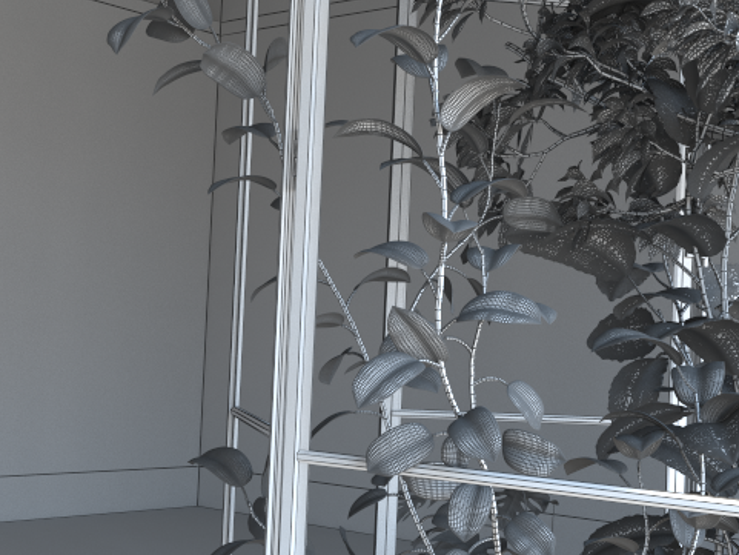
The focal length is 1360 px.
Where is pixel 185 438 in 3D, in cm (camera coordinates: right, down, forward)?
(-145, 127, 1063)

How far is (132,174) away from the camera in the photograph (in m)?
10.2

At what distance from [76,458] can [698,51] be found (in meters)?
8.21

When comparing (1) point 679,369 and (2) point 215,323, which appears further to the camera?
(2) point 215,323

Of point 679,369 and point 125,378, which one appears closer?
point 679,369

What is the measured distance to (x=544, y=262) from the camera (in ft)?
29.2

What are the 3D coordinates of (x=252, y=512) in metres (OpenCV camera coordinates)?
(-0.24, 0.49, 2.82)

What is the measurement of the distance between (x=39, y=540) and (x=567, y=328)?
362 cm

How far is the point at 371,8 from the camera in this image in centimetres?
996

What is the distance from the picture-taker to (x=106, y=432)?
10.0m

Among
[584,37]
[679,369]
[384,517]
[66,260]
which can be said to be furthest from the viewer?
[66,260]

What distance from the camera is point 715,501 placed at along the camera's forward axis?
189cm

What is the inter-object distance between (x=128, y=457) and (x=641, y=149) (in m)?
7.86

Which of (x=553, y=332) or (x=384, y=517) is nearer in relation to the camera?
(x=384, y=517)

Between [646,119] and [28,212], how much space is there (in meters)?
7.03

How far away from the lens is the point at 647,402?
127 inches

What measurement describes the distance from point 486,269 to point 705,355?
0.83 metres

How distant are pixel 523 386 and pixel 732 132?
99cm

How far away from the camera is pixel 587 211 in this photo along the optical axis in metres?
2.95

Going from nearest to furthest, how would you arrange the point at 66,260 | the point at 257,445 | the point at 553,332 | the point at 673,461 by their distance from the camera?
the point at 673,461
the point at 553,332
the point at 66,260
the point at 257,445

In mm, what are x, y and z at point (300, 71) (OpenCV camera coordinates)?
(-125, -371, 2455)

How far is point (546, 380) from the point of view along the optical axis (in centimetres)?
884

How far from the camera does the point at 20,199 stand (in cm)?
939
